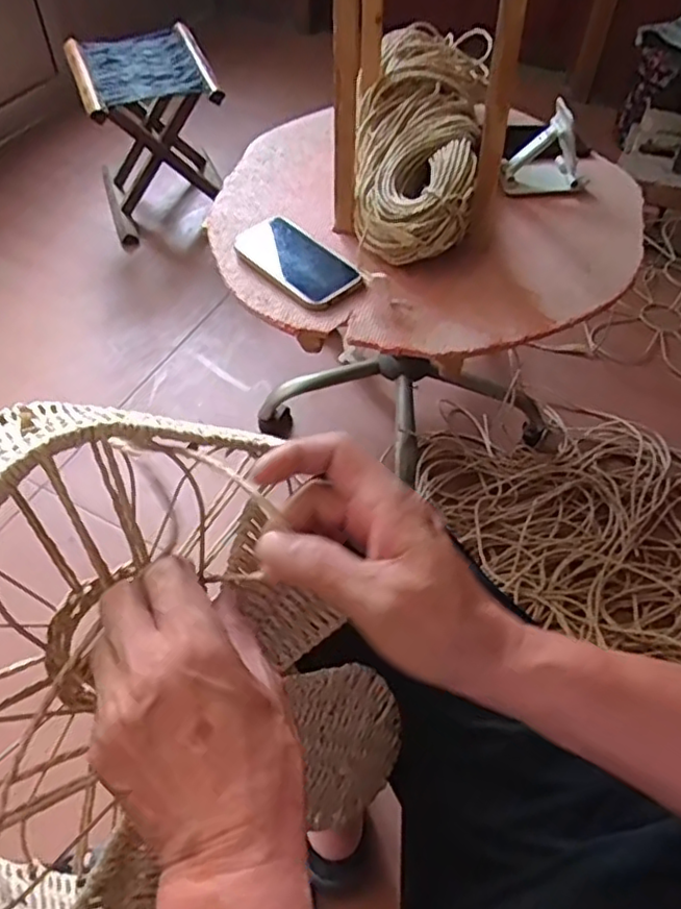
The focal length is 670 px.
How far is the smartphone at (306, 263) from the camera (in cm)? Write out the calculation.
Edges: (248, 228), (344, 297)
True size across the line of sight: about 14.2 cm
Size in pixels = sqrt((344 - 248)^2 + (297 - 228)^2) = 118 px
Depth = focal length * true size / size in pixels = 670 * 14.2 / 118 = 80.6 cm
